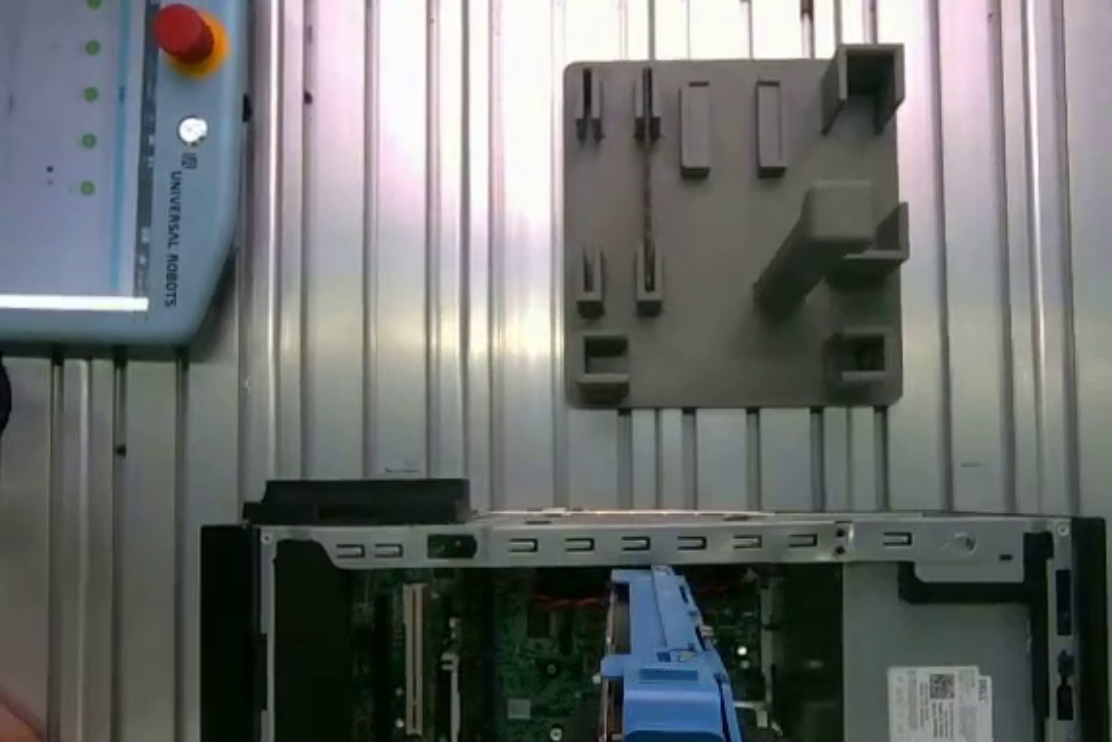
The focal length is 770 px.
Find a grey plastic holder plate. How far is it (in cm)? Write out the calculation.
Position in the image: (739, 217)
Opposite edges: (736, 61), (736, 405)
Size in pixels = 405 - 61 = 344 px
Real size ~ 21.7 cm
Depth = focal length * real size / size in pixels = 770 * 21.7 / 344 = 48.6 cm
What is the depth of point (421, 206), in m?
0.486
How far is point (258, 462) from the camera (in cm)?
48.2
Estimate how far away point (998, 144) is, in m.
0.488
